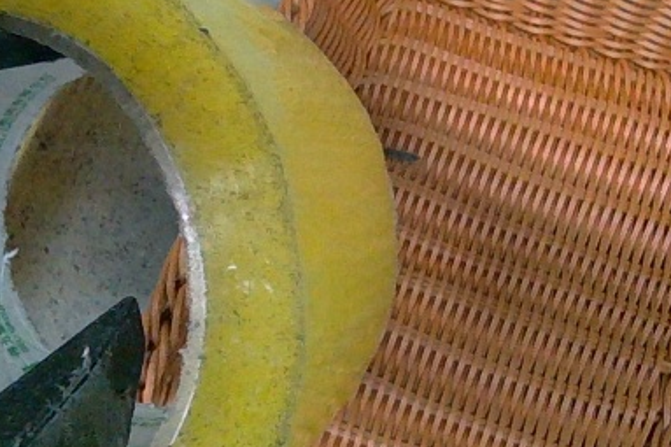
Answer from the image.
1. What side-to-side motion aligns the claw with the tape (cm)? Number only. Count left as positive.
+2.1
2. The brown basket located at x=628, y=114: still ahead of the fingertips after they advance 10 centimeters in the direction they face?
Yep.
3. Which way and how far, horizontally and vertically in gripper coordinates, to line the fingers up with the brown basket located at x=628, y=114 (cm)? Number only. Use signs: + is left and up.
-11.6, -7.5
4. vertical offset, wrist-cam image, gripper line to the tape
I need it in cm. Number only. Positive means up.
+2.4
